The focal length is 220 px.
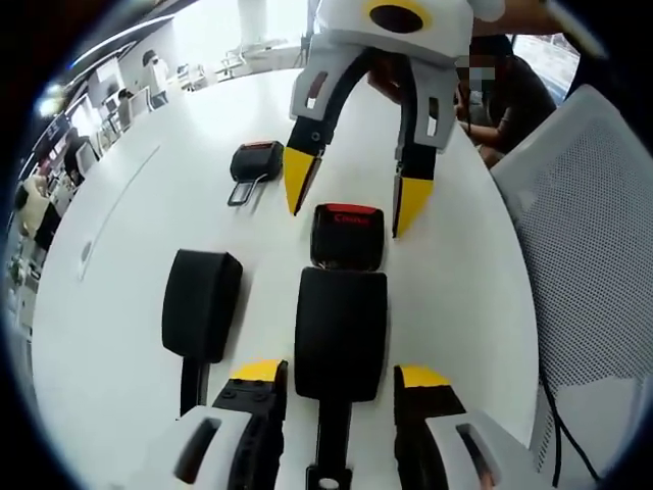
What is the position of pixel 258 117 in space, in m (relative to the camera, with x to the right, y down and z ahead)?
(-0.121, -0.223, 0.265)

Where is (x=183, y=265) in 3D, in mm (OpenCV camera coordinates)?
(-103, 3, 119)

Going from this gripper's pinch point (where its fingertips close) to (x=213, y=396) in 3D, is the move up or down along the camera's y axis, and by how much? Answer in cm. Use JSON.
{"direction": "down", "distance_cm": 3.2}

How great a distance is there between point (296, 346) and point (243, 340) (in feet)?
0.160

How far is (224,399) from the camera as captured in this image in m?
0.063

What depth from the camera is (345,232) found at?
13.7cm

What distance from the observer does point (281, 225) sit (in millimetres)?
171

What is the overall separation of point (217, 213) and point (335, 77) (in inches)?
5.99

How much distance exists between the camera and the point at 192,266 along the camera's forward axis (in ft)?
0.392

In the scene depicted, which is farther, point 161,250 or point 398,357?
point 161,250

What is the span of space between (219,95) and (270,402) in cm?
60.7

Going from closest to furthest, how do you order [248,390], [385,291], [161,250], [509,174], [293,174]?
[248,390], [385,291], [293,174], [161,250], [509,174]

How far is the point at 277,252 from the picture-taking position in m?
0.159

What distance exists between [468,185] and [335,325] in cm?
21.7

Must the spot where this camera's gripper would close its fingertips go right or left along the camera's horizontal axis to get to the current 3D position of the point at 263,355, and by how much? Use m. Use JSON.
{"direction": "left", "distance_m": 0.050}

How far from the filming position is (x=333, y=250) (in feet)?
0.450

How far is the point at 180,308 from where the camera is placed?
0.108 meters

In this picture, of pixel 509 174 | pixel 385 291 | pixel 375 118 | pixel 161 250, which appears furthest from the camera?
pixel 375 118

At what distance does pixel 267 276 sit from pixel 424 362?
0.125 m

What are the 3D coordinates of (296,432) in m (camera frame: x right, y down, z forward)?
(-0.025, 0.105, 0.102)

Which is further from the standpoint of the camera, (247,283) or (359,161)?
(359,161)

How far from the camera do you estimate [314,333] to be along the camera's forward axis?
0.105m

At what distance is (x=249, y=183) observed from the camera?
0.620 feet

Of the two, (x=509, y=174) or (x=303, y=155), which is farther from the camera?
(x=509, y=174)

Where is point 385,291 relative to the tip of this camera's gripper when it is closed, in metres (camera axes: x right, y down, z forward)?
(0.023, -0.042, -0.001)

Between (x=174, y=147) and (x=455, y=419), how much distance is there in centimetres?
43.6

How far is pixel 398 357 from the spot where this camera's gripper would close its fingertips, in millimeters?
38
